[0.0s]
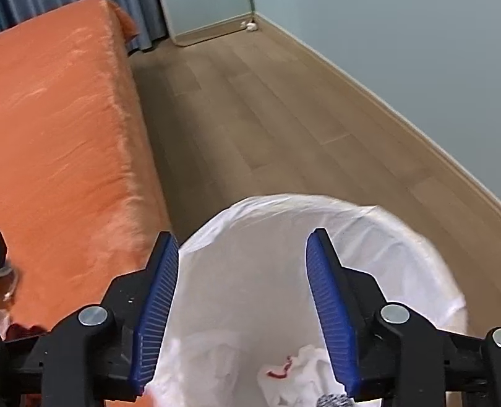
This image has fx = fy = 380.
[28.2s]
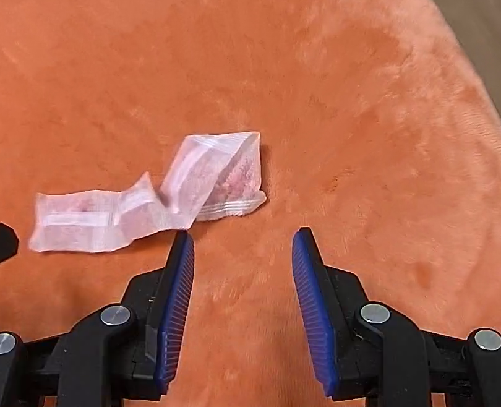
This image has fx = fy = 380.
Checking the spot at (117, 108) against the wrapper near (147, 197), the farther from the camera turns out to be the spot at (117, 108).
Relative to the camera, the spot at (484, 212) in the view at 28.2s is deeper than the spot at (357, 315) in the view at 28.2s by 86 millimeters.
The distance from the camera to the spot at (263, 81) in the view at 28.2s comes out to 228 millimeters.
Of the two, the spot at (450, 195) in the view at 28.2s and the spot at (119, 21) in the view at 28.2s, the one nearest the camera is the spot at (450, 195) in the view at 28.2s.
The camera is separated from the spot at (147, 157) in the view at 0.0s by 704 millimeters.
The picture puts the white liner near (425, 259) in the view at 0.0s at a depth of 305 millimeters.
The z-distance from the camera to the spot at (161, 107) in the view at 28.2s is 242 millimeters.
